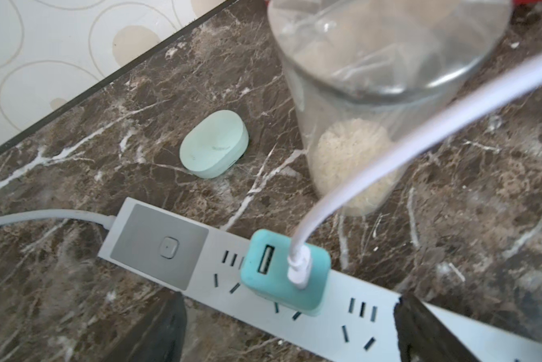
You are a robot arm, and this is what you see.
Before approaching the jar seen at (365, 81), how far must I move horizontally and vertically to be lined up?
1.9 cm to the right, 7.2 cm up.

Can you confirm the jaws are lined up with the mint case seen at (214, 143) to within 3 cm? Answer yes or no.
No.

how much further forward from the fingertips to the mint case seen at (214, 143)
13.8 cm.

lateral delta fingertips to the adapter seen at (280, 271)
0.4 cm to the left.

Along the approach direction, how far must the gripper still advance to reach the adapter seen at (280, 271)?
2.6 cm.

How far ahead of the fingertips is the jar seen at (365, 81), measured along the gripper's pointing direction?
0.7 cm.

